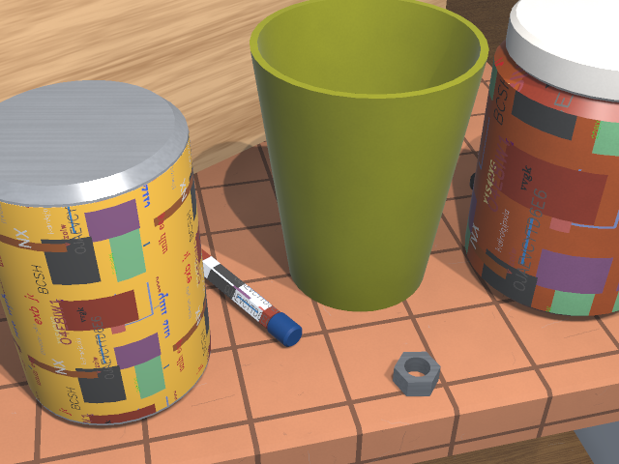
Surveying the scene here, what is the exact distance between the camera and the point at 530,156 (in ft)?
0.997

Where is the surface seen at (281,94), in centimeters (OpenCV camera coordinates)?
(-1.0, -4.9, 28.2)

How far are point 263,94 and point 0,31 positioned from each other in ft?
0.376

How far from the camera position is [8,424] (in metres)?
0.299

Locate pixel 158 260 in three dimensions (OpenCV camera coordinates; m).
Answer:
(-0.050, 0.009, 0.260)

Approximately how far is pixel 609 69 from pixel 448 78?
0.244 ft

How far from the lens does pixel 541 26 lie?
0.295m

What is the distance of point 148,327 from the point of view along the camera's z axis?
27.2cm

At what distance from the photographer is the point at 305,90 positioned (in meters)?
0.273

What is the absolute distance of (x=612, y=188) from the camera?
296 mm

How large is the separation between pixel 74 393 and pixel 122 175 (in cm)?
9.3

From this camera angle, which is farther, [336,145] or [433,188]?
[433,188]

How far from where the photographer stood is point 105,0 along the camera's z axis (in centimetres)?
34.6

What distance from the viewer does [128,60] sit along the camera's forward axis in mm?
368

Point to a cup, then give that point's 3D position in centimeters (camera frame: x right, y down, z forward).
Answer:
(364, 147), at (1.9, -3.0, 28.2)

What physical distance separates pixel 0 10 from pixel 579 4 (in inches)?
9.06

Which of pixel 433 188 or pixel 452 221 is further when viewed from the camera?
pixel 452 221

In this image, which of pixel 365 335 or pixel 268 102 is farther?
pixel 365 335
